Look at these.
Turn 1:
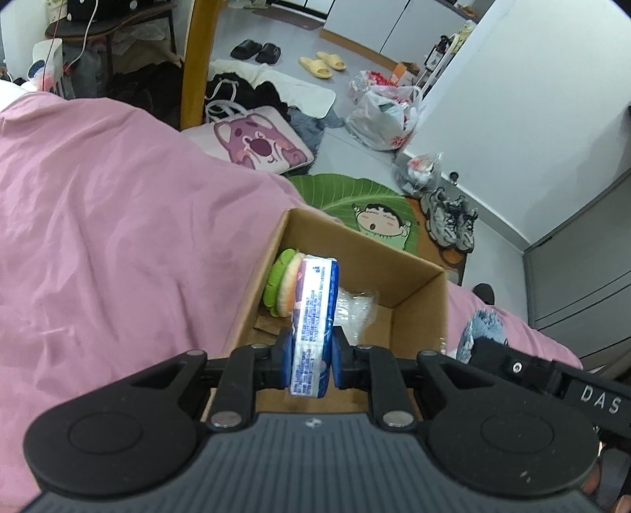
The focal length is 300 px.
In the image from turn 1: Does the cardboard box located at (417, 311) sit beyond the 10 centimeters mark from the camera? Yes.
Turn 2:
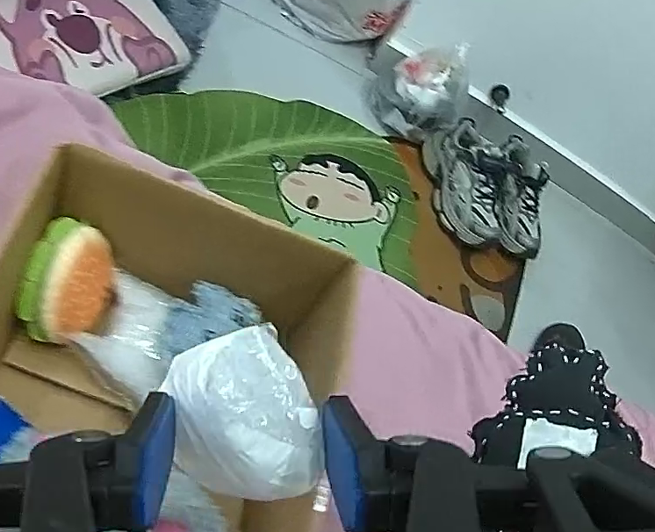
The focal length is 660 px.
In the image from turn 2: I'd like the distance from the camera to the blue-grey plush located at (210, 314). 31.6 centimeters.
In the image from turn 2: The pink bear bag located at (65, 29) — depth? 89.6 centimeters.
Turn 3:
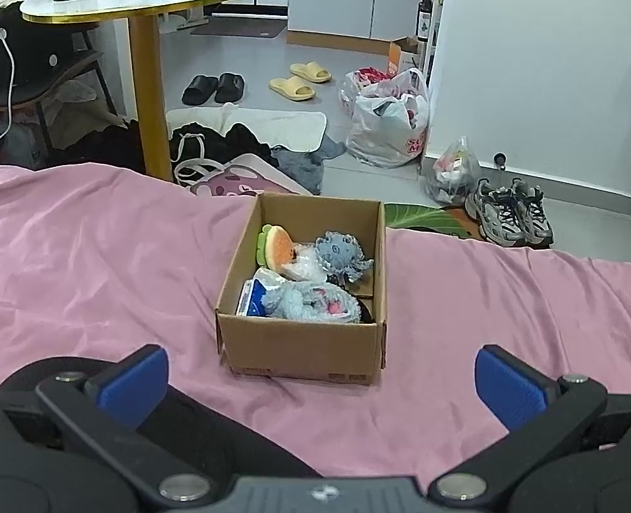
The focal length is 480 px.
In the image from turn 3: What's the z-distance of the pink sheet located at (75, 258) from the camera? 60.0 centimeters.
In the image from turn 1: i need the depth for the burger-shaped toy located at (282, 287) 24.7 centimeters.
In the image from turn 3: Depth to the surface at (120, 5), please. 73.1 centimeters.
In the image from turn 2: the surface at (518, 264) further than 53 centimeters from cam Yes.
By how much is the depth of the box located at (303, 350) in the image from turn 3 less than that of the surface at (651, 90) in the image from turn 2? 83.2 centimeters.
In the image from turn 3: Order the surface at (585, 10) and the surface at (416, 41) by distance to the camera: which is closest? The surface at (585, 10).
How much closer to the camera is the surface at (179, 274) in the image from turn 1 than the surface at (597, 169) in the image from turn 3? 122.3 centimeters.
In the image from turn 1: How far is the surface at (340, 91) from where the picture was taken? 141.9 centimeters.
